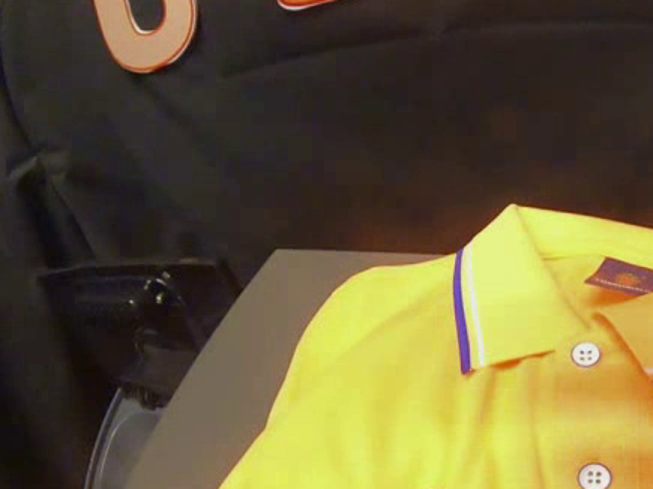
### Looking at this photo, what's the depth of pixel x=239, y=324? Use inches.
Roughly 13.0 inches from the viewpoint.

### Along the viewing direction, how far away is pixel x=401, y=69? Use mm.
I'd estimate 567 millimetres.

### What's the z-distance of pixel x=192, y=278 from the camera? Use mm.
1106 millimetres.

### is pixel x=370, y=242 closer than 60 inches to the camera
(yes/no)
yes

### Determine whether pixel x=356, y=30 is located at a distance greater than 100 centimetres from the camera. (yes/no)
no

